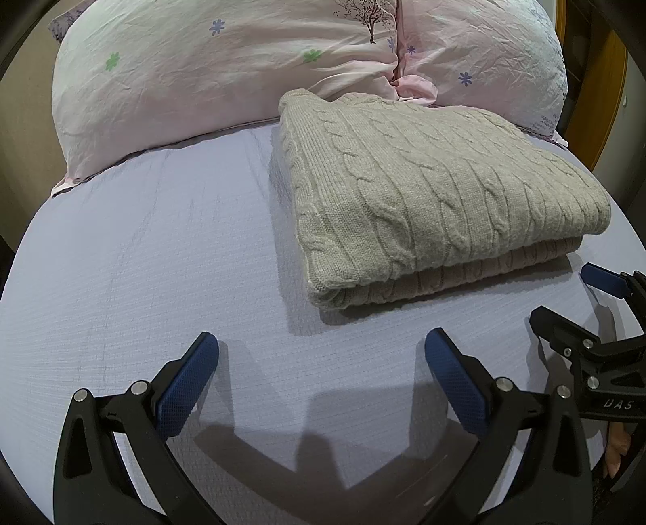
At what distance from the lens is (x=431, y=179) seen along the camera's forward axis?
88 mm

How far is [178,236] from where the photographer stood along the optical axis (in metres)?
0.13

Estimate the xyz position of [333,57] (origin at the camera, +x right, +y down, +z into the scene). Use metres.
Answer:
(0.013, -0.208, 0.179)

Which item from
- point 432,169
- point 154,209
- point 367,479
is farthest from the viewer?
point 154,209

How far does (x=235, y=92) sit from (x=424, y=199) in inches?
7.89

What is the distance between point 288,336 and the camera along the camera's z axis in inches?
3.93

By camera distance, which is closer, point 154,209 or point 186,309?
point 186,309

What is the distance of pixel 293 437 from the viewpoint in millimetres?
77

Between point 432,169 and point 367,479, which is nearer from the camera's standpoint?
point 367,479

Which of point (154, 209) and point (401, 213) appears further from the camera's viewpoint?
point (154, 209)

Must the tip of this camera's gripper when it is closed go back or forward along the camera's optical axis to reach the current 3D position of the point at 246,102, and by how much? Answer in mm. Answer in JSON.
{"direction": "forward", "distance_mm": 56}

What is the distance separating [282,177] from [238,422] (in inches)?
5.68

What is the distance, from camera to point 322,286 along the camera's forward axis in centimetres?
8.6

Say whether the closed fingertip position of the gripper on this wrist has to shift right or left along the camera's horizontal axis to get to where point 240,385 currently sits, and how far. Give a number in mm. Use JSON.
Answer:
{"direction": "left", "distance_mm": 31}

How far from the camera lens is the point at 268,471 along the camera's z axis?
6.8 centimetres

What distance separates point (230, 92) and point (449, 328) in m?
0.25

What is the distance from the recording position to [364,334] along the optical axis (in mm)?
101

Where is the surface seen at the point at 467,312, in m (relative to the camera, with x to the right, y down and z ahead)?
(0.073, 0.020, 0.107)

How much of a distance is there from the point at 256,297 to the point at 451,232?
0.09 metres

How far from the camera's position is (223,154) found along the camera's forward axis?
0.18m

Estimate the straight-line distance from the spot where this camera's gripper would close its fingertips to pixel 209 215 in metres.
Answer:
0.10

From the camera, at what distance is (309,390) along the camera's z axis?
0.288 feet

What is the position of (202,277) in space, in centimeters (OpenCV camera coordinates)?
(-5.8, 0.3, 11.4)

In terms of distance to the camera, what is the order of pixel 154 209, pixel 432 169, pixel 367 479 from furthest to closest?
pixel 154 209 → pixel 432 169 → pixel 367 479

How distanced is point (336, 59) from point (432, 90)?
0.13 m

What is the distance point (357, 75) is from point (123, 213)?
0.805 ft

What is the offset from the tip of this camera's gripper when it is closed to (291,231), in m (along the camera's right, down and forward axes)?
(-0.015, -0.056, 0.001)
